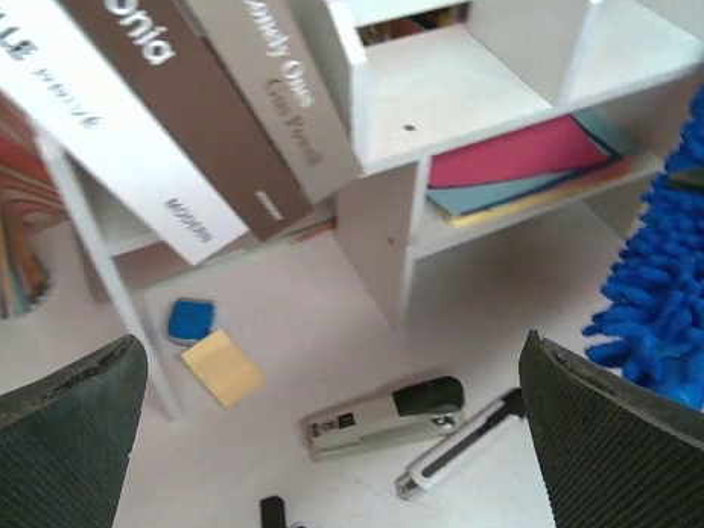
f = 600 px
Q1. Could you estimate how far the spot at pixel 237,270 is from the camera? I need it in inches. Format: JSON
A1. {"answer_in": 27.5}

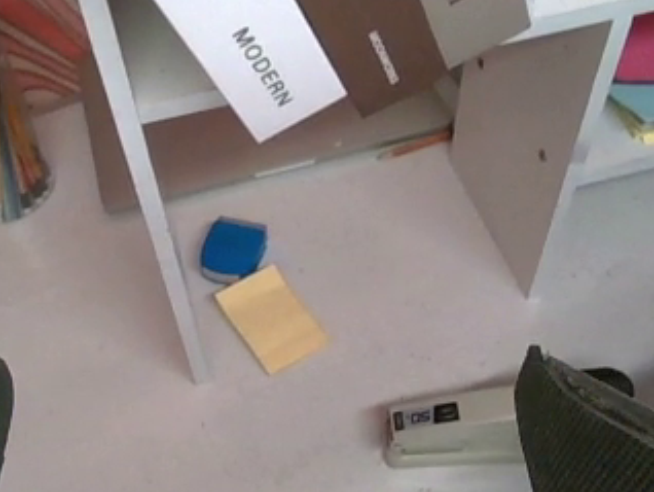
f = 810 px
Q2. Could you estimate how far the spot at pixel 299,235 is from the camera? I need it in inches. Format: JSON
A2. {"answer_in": 25.1}

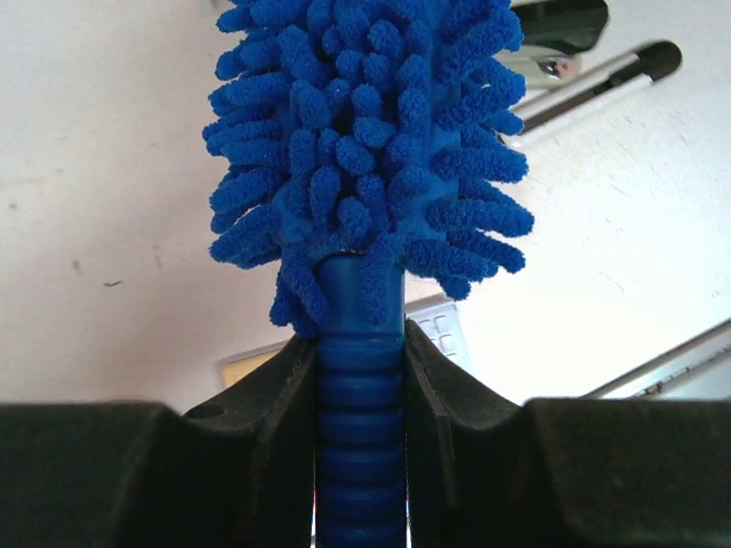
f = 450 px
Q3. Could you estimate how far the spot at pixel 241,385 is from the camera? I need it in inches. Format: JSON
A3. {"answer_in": 3.6}

